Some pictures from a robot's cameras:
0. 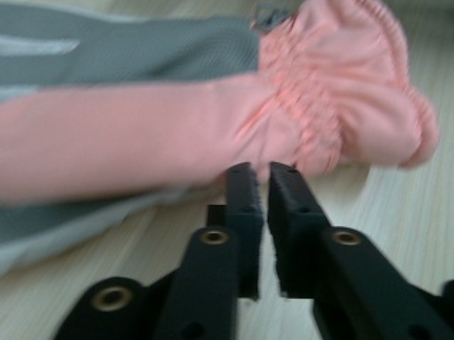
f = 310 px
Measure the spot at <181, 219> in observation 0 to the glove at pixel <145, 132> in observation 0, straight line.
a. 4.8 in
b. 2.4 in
b
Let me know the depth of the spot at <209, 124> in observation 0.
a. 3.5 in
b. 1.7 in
a
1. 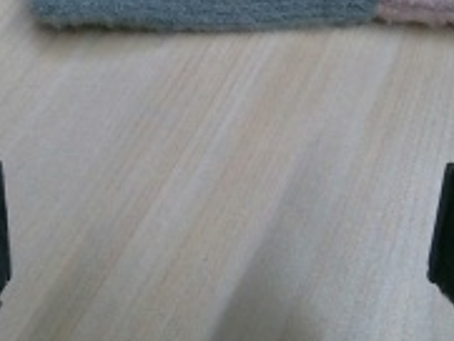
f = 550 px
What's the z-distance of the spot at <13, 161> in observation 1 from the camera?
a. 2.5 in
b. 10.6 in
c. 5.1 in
c
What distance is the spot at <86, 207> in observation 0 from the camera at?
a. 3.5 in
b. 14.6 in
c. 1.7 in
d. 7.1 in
a
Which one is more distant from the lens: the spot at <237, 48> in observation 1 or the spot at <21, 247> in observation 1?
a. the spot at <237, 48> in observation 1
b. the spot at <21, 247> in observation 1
a
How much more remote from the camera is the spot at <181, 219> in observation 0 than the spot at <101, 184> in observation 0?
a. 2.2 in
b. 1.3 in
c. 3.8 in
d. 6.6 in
a
